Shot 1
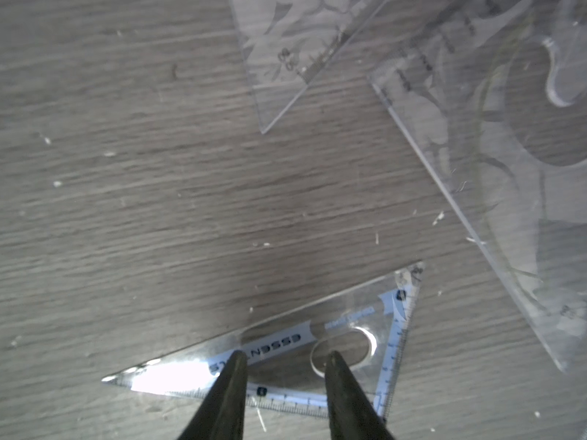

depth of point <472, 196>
9.6cm

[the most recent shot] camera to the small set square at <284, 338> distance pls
9.9cm

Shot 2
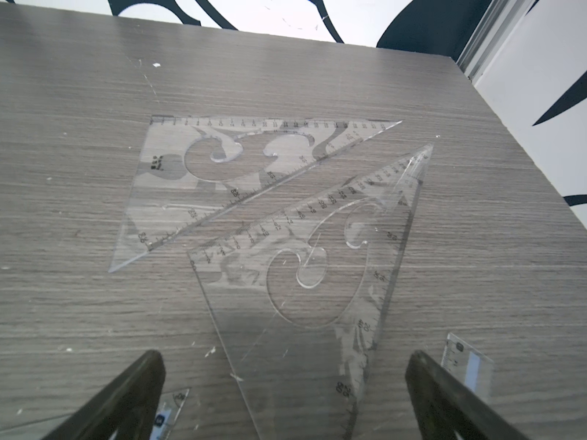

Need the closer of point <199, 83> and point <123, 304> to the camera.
point <123, 304>

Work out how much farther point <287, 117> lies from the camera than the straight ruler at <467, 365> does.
11.0cm

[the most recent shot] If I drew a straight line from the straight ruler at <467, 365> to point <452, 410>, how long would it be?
8.6cm

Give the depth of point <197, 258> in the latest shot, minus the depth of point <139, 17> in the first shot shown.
6.9cm

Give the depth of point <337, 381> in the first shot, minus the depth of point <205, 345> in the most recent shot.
-5.3cm

